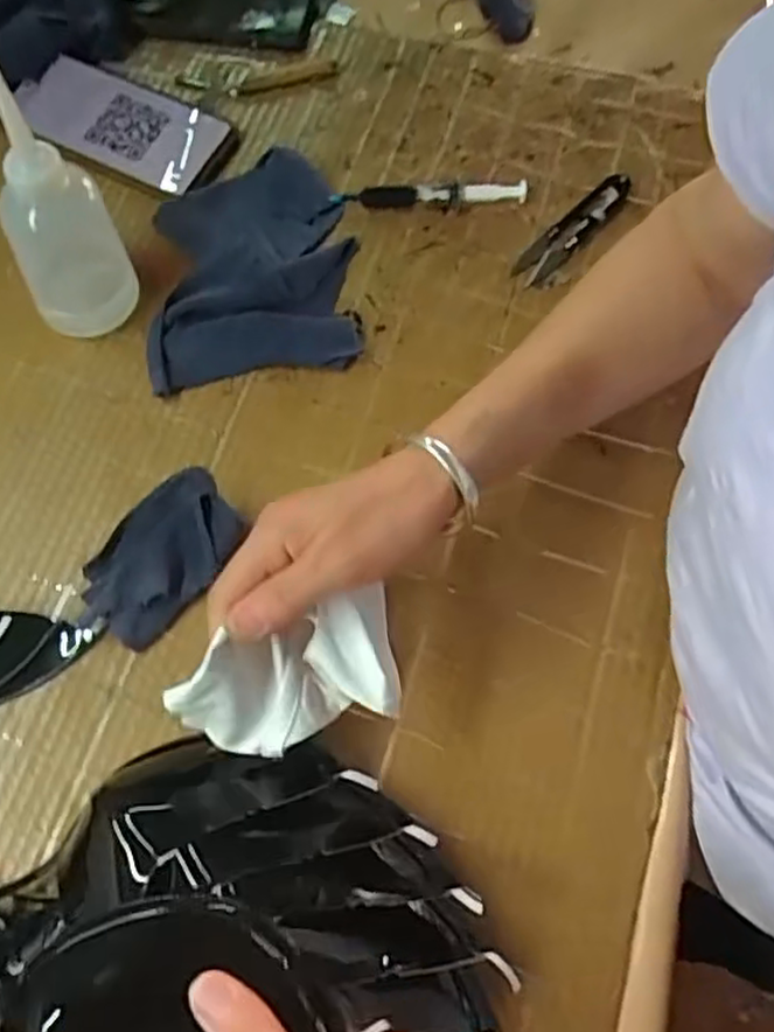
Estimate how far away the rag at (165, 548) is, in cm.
45.0
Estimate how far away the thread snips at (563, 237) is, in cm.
52.6
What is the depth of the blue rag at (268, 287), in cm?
51.5
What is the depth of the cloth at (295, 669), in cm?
37.4
